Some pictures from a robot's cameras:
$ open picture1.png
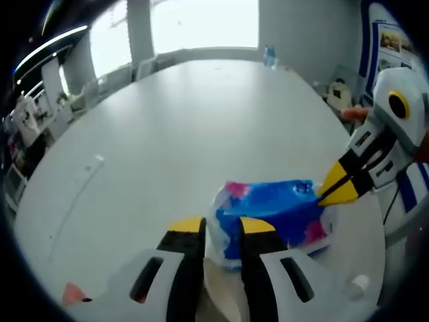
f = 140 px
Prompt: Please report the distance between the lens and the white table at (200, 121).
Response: 0.316 meters.

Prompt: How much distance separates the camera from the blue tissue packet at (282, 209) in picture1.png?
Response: 0.119 meters.

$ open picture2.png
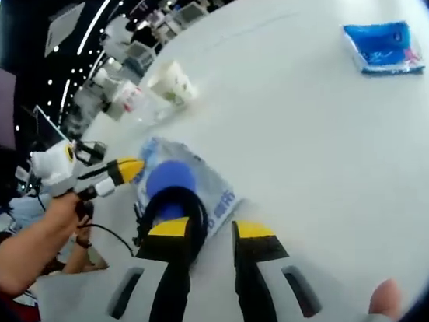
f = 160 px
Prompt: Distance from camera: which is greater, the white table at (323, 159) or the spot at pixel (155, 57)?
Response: The spot at pixel (155, 57).

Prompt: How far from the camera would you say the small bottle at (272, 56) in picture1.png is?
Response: 0.967 meters.

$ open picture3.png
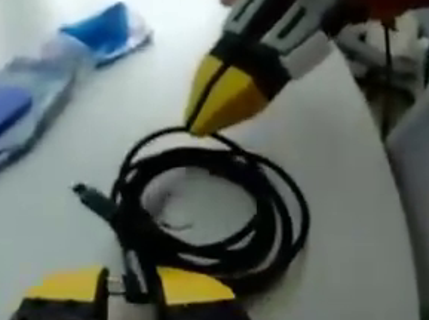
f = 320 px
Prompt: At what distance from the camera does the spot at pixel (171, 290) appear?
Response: 0.092 meters.

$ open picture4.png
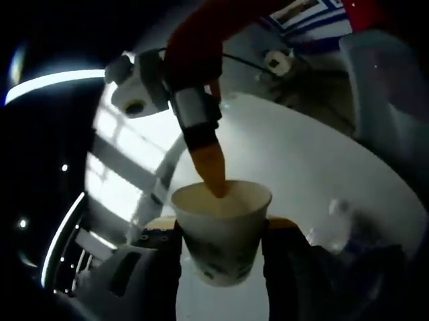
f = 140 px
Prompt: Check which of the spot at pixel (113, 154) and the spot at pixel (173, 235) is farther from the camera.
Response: The spot at pixel (113, 154).

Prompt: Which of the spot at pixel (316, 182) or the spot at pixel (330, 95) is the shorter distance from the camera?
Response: The spot at pixel (316, 182).

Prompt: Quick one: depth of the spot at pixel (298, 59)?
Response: 1.397 meters.

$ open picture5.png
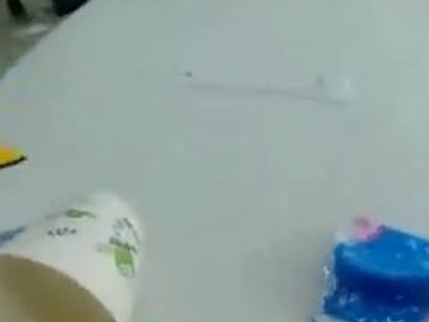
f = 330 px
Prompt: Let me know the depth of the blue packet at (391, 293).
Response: 0.222 meters.

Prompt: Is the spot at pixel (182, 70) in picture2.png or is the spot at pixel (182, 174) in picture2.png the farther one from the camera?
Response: The spot at pixel (182, 70) in picture2.png.

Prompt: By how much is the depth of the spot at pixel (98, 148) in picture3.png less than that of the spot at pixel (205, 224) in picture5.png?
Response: 0.099 meters.

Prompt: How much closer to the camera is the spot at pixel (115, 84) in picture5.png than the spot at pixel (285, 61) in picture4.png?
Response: 0.706 meters.

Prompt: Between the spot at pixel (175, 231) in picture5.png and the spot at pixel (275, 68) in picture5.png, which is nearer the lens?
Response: The spot at pixel (175, 231) in picture5.png.

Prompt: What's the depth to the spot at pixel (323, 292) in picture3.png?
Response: 0.150 meters.

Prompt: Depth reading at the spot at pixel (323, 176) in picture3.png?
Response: 0.222 meters.

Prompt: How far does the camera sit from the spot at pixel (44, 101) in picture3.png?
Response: 0.249 meters.

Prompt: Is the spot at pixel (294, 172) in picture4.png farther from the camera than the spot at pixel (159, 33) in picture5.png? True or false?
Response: False.

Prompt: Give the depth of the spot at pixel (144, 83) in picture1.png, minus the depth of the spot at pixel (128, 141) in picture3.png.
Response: 0.473 meters.

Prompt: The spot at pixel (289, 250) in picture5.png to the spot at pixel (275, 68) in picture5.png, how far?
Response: 0.282 meters.

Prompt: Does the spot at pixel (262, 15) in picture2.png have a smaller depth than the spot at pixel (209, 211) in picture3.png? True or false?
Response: False.

